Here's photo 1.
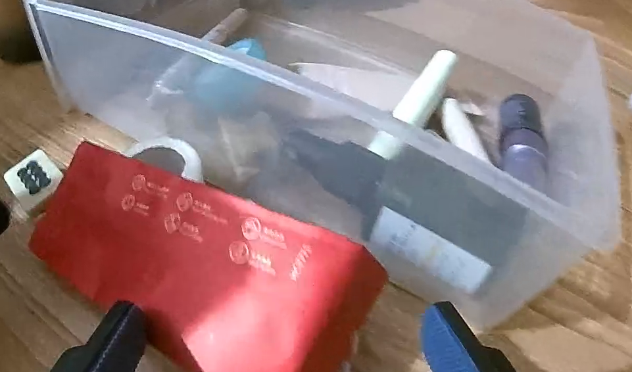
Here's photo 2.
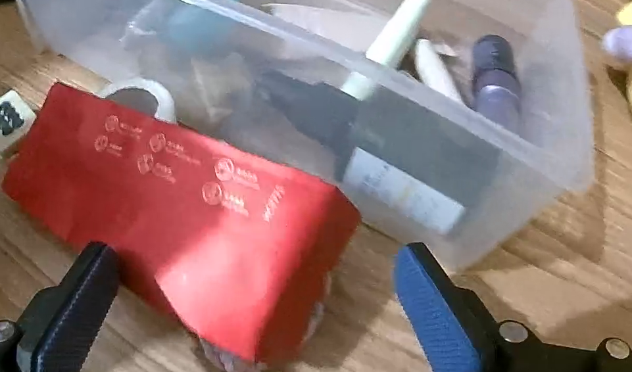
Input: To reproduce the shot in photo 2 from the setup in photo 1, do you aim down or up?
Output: down
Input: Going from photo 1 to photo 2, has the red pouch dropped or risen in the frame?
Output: risen
